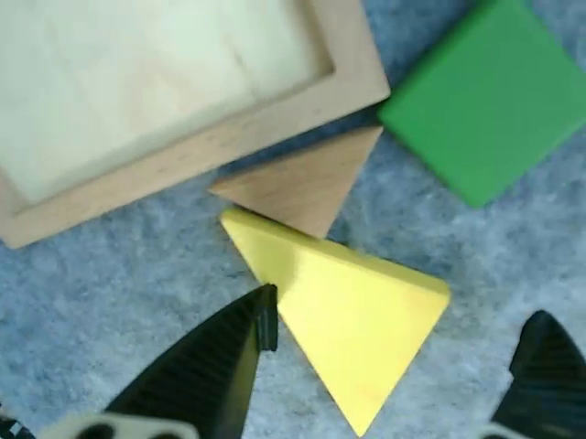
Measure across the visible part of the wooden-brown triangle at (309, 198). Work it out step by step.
Actual span ≈ 2.4 cm
Edge pixels: (293, 153), (323, 236)
Span in the image = √((323 - 293)² + (236 - 153)²) = 88 px
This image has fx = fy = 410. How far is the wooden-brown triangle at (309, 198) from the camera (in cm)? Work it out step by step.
Depth = focal length × actual span / span in the image = 410 × 2.4 / 88 = 11.2 cm
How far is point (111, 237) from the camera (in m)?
0.13
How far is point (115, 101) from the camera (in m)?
0.11
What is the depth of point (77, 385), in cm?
16.6
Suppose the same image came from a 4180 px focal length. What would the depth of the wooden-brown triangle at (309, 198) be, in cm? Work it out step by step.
Depth = focal length × actual span / span in the image = 4180 × 2.4 / 88 = 114.0 cm
